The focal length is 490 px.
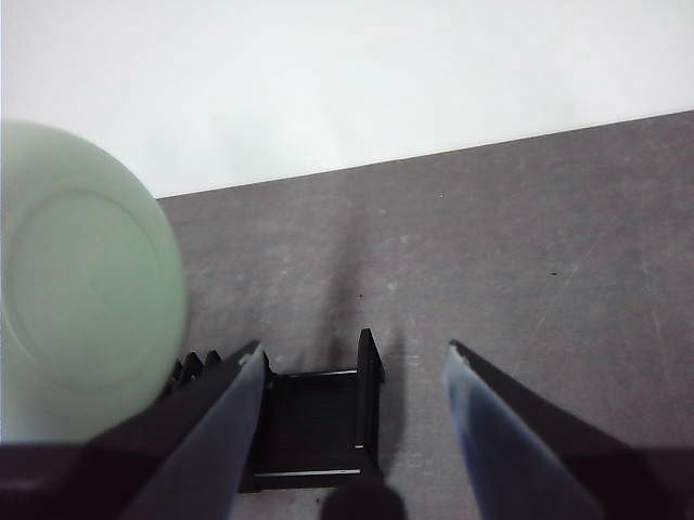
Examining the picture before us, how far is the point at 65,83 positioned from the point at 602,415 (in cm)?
84.5

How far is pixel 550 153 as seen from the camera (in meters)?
0.730

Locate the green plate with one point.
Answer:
(88, 309)

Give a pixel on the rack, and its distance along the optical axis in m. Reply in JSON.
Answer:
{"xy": [316, 416], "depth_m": 0.495}

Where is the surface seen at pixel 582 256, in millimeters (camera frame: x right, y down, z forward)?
(265, -3, 573)

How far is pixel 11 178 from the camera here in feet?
0.833

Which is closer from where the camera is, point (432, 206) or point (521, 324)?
point (521, 324)

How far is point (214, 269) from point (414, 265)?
292 mm

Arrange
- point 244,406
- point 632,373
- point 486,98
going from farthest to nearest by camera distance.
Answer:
1. point 486,98
2. point 632,373
3. point 244,406

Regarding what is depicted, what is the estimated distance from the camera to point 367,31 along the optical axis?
68.5 cm

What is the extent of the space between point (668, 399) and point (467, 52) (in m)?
0.507

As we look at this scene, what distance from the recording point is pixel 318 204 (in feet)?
2.520

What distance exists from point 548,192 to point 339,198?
0.303 m

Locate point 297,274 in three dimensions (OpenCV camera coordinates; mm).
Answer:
(-79, 22, 662)

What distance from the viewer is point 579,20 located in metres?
0.660

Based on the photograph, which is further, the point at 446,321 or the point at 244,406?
the point at 446,321

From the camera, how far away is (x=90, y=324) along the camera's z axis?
0.874 feet

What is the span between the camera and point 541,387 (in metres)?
0.470

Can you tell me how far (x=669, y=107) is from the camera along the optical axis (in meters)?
0.733
